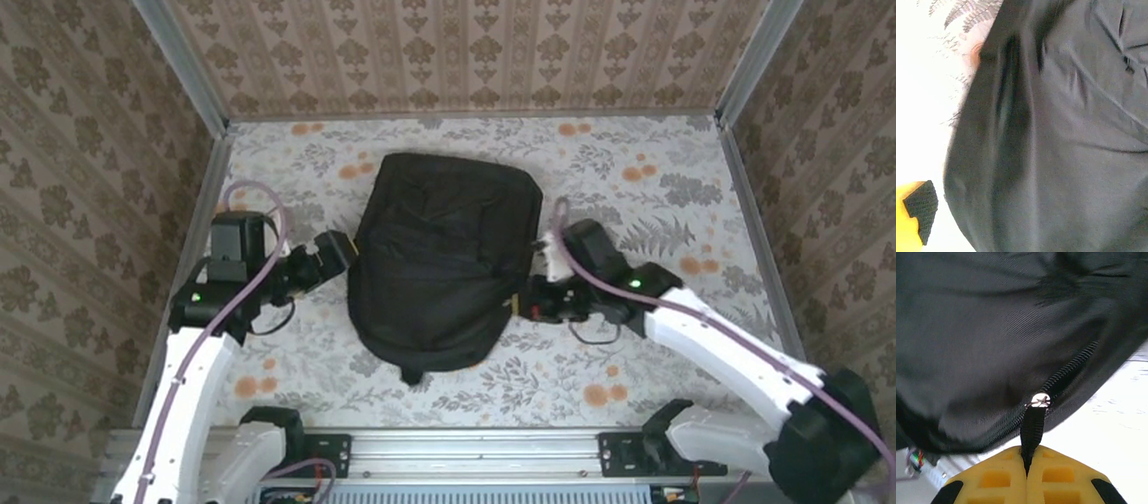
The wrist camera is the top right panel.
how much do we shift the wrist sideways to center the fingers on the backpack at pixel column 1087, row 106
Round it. That's 5 cm right.
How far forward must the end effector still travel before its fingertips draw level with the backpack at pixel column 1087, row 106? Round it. Estimated 22 cm.
